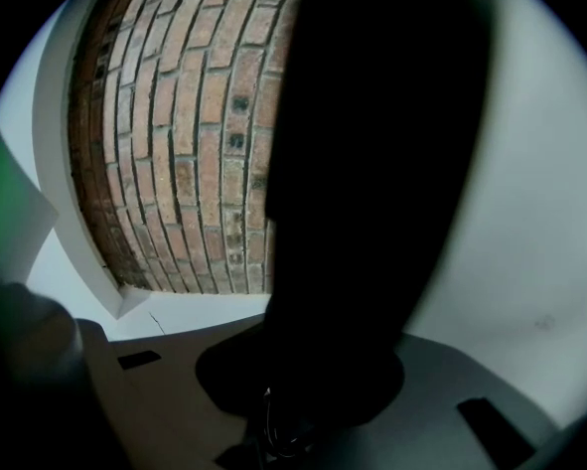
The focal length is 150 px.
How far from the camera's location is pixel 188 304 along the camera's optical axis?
44.4cm

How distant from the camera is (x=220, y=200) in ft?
1.07

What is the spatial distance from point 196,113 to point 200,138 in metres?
0.05

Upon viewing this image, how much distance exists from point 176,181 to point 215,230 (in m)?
0.15

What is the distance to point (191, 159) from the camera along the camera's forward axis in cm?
26.7

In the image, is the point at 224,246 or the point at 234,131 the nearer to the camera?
the point at 234,131

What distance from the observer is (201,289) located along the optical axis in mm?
469

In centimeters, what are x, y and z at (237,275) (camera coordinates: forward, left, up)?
(46.1, 18.0, -13.0)

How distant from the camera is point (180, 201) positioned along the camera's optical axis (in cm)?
30.8

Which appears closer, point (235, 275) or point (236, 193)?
point (236, 193)

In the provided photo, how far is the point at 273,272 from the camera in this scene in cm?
47.9

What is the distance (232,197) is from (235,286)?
1.028 ft

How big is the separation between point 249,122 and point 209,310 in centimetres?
55.6

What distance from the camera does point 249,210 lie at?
35.2 cm

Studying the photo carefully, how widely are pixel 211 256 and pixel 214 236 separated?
0.234 feet

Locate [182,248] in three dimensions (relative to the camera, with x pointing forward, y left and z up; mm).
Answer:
(374, 316, -38)

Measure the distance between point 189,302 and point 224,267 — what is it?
21.4cm

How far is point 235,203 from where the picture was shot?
1.106ft

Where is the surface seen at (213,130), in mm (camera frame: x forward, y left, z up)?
(247, 163, 207)

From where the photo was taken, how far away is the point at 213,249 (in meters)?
0.39

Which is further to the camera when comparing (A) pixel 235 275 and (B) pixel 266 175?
(A) pixel 235 275
